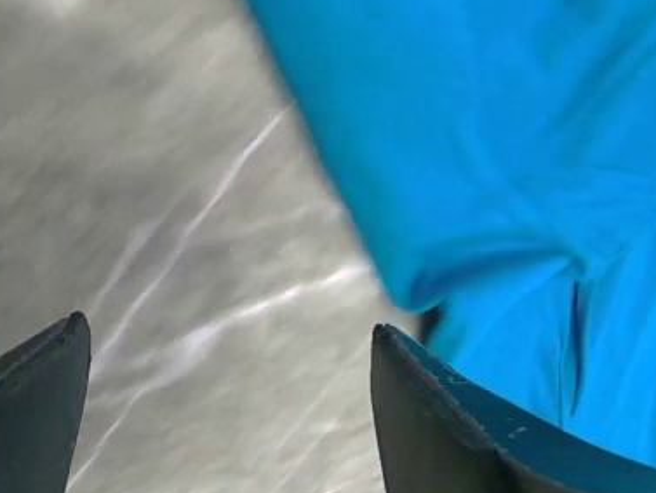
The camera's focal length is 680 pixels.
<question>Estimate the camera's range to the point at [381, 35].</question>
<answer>roughly 0.216 m</answer>
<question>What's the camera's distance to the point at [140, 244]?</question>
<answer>roughly 0.192 m</answer>
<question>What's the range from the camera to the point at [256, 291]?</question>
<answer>roughly 0.224 m</answer>
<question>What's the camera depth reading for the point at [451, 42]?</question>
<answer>roughly 0.235 m</answer>
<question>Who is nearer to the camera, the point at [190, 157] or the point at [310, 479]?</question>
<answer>the point at [190, 157]</answer>
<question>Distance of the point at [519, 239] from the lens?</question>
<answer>roughly 0.289 m</answer>
